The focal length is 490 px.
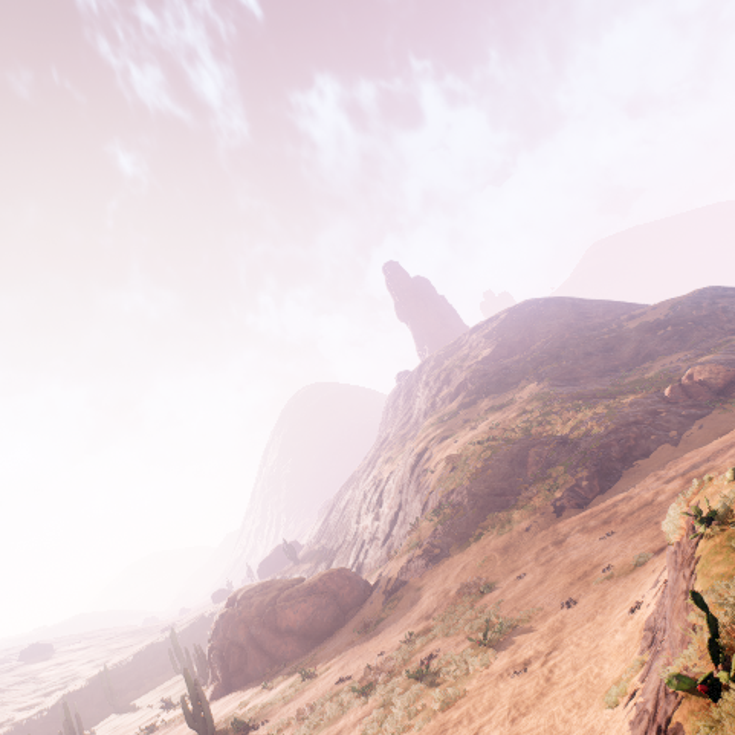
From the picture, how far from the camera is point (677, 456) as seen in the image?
2798cm

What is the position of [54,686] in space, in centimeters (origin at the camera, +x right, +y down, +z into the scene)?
(-4161, 4242, 6441)

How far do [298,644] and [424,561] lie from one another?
8.95 meters

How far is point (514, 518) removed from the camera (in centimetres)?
2864

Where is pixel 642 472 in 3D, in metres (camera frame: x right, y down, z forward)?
(15.30, 5.91, 28.12)

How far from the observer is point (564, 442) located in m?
34.4

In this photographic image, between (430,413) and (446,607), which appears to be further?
(430,413)

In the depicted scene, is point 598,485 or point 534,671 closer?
point 534,671

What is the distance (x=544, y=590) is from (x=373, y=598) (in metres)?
15.0

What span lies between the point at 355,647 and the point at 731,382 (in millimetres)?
29606

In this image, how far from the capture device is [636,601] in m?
12.0

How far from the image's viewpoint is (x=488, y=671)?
1354cm

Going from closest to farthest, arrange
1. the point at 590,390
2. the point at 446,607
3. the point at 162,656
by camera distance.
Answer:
the point at 446,607 → the point at 590,390 → the point at 162,656

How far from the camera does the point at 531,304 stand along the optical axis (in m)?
79.7

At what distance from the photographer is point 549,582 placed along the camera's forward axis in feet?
60.1

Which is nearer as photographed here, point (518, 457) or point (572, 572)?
point (572, 572)

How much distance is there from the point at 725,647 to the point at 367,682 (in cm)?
1612

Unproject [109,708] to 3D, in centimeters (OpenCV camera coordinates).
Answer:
(-3034, 3999, 5725)

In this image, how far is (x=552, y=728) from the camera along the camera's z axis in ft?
31.3

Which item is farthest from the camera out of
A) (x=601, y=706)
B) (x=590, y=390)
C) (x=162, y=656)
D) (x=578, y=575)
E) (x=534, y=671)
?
(x=162, y=656)

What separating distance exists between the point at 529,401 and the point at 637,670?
39444 millimetres

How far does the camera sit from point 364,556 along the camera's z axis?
53443 millimetres

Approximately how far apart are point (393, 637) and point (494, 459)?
16567 mm
